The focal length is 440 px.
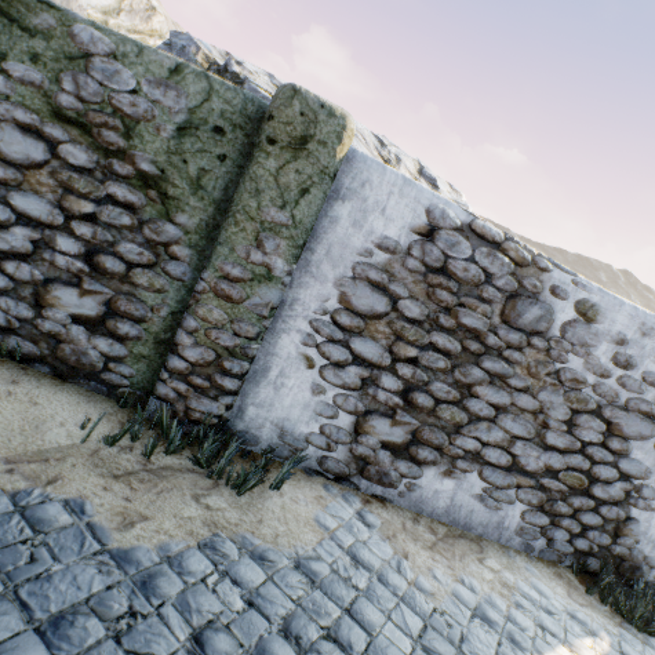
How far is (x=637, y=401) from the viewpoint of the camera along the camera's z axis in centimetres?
446

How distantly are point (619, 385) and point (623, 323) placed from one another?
26.1 inches

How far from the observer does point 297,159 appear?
3.69m

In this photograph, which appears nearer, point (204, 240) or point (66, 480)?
point (66, 480)

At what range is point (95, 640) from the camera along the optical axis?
2.27 metres

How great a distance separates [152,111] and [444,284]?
2930 mm

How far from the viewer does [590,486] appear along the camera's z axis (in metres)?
4.67

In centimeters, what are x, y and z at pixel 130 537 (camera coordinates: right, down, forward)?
(-124, 133, 292)

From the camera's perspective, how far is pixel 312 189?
3754 mm

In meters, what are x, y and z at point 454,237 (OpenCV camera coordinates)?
(1.19, -0.84, 4.02)

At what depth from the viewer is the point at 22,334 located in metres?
4.16

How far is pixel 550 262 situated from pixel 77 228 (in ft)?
14.1

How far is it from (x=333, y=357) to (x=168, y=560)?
210 centimetres

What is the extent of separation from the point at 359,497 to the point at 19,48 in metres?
4.86

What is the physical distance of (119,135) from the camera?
3.77 metres

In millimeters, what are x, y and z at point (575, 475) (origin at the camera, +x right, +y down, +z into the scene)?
(2700, 1592, 4630)

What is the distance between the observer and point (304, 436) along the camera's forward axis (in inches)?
174

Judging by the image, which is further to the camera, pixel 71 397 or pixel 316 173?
pixel 71 397

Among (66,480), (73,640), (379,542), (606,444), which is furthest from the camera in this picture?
(606,444)

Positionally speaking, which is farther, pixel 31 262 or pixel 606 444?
pixel 606 444

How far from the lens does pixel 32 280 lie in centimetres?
404

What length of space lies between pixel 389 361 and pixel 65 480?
2.74 meters

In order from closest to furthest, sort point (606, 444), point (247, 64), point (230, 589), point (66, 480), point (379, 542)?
point (230, 589) < point (66, 480) < point (379, 542) < point (606, 444) < point (247, 64)
